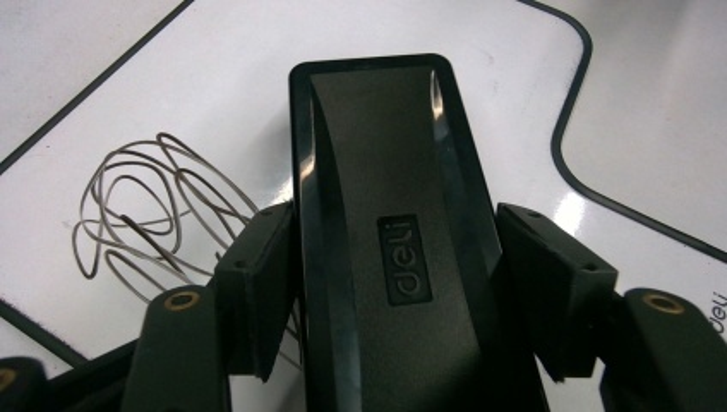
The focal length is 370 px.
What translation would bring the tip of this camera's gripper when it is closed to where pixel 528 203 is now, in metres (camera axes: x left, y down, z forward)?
(-0.047, -0.008, 0.013)

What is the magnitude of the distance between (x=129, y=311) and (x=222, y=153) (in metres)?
0.06

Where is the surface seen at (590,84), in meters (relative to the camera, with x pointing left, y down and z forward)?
(-0.093, -0.050, 0.152)

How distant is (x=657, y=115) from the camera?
14.7 centimetres

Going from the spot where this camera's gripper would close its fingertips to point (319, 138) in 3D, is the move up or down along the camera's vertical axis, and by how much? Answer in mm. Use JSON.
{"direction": "up", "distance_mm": 24}

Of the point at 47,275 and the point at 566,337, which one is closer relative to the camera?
the point at 566,337

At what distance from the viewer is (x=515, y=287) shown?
0.253 ft

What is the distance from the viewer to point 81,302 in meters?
0.11

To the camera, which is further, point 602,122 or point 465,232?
point 602,122

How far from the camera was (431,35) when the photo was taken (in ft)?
0.51

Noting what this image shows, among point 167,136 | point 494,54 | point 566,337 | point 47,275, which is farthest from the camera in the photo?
point 494,54

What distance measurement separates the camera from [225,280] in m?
0.06

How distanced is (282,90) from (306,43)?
0.03m

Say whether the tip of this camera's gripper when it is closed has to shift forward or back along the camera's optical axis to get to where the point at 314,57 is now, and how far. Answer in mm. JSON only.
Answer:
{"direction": "forward", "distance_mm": 36}

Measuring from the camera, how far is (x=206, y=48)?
5.87 inches

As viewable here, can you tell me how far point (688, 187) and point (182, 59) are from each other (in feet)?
0.64

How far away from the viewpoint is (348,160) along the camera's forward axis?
3.43 inches

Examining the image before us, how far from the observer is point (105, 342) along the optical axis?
104 millimetres

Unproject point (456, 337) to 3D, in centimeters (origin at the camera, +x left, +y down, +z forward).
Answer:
(-1.8, 2.5, 7.1)

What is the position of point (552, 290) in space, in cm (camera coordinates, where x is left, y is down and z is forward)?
(-3.4, 1.5, 6.7)

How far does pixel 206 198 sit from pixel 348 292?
0.07 m

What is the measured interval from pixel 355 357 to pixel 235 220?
2.70 inches

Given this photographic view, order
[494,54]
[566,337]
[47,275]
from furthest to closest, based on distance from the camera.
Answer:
[494,54]
[47,275]
[566,337]

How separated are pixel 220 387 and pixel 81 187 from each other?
0.11 m

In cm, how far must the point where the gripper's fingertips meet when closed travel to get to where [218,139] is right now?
7.1

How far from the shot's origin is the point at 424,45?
154 millimetres

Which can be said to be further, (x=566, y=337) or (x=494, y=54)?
(x=494, y=54)
